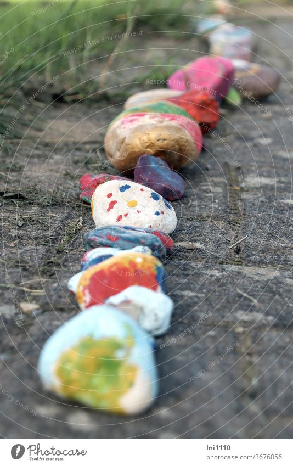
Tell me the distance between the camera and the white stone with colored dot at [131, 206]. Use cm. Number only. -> 60.2
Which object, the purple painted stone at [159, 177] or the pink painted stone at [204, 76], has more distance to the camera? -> pink painted stone
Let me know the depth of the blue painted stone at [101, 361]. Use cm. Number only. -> 47.2
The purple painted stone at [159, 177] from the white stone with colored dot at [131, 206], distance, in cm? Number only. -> 7.2
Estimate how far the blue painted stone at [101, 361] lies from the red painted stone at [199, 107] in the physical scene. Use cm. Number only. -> 40.3
